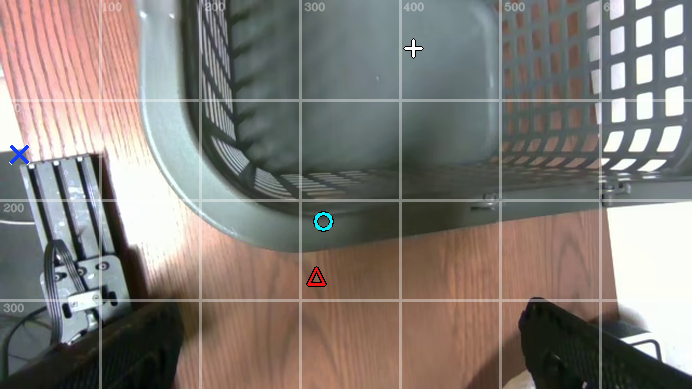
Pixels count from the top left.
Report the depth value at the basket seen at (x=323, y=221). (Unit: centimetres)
The estimated depth of the basket seen at (x=323, y=221) from the camera is 17.7cm.
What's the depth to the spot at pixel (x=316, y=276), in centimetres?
As far as I can tell, the spot at pixel (x=316, y=276) is 45.9cm from the camera.
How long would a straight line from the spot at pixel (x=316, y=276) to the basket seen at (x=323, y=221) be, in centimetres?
The distance from the spot at pixel (x=316, y=276) to the basket seen at (x=323, y=221) is 29.9cm.
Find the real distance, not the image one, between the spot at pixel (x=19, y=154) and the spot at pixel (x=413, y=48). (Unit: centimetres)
Taking depth into account, the spot at pixel (x=19, y=154) and the spot at pixel (x=413, y=48) are 46.1cm apart.
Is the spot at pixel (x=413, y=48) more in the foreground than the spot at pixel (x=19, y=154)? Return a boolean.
False
